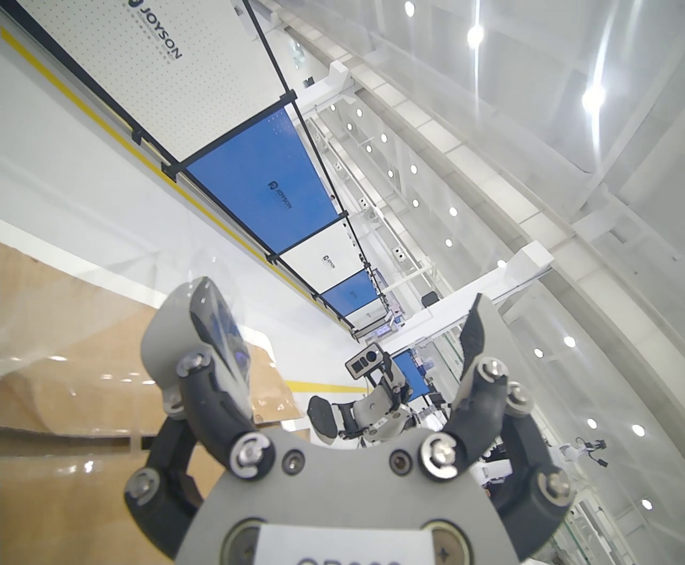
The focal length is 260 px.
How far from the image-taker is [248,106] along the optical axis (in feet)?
6.038

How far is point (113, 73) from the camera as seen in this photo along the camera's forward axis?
54.88 inches

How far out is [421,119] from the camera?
5741 mm

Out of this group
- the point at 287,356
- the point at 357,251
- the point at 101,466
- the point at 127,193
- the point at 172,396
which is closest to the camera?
the point at 172,396

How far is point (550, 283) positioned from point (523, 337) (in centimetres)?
171.3

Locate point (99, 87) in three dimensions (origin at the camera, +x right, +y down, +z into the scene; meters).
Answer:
(-1.547, -1.200, 1.419)

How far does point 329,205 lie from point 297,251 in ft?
2.581

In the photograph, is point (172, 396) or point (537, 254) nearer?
point (172, 396)

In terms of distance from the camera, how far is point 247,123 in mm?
1925

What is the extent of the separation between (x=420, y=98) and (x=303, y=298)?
543.3cm

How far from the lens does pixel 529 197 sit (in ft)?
15.269

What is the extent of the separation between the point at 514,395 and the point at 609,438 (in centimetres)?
724.5

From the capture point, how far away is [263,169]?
226.4 cm

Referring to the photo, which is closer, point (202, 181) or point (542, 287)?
point (202, 181)

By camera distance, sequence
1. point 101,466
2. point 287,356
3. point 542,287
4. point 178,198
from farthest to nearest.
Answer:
point 542,287, point 287,356, point 178,198, point 101,466

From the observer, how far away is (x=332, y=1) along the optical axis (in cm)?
608.2

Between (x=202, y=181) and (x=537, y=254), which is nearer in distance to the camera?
(x=202, y=181)

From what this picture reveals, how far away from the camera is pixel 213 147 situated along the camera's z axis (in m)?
1.966

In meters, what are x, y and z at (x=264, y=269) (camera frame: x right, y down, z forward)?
(-0.976, -0.146, 2.924)

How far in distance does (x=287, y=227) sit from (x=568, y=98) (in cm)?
426.5

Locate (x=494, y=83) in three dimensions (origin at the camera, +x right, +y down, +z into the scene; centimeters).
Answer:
(245.5, -341.5, 414.9)

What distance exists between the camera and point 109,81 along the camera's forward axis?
4.652 feet

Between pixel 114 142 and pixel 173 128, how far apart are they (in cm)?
40.5
